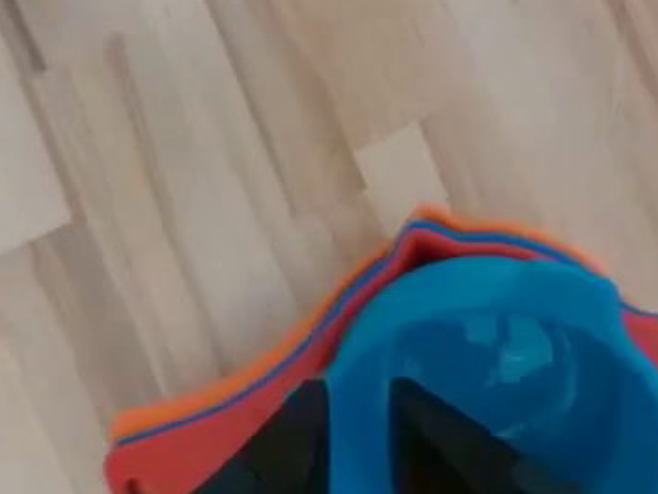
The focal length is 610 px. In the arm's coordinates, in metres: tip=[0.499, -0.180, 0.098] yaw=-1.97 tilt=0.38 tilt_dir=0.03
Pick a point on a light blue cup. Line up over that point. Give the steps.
Light blue cup: at (494, 329)
Spot straight below the gripper: (369, 385)
Gap right in the picture ≈ 0.028 m
Gap up in the picture ≈ 0.012 m
Picture right, in the arm's axes = (cos(yaw), sin(yaw)) = (cos(-1.97), sin(-1.97)) = (-0.389, -0.921)
Picture up, in the arm's axes = (-sin(yaw), cos(yaw)) = (0.921, -0.389)
Move = gap right × picture right + gap up × picture up = 0.028 × (-0.389, -0.921) + 0.012 × (0.921, -0.389) = (0.000, -0.030) m
New position = tip + move = (0.499, -0.180) + (0.000, -0.030) = (0.499, -0.210) m
Length of the move = √(0.000² + (-0.030)²) = 0.030 m
Lined up before the move (within 0.02 m)? 0.030 ≥ 0.02, so no
